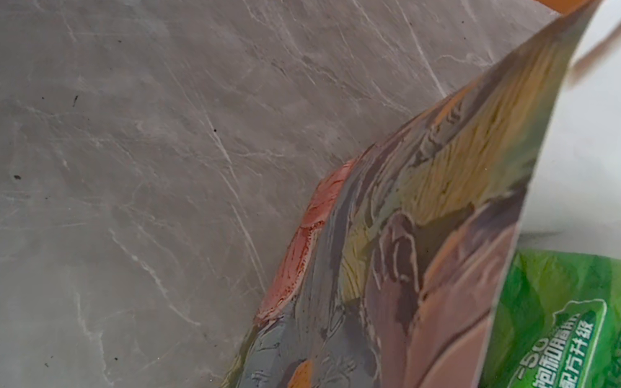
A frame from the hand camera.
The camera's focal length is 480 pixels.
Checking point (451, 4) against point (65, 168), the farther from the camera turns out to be point (451, 4).
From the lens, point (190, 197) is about fourteen inches away.
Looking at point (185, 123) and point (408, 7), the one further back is point (408, 7).
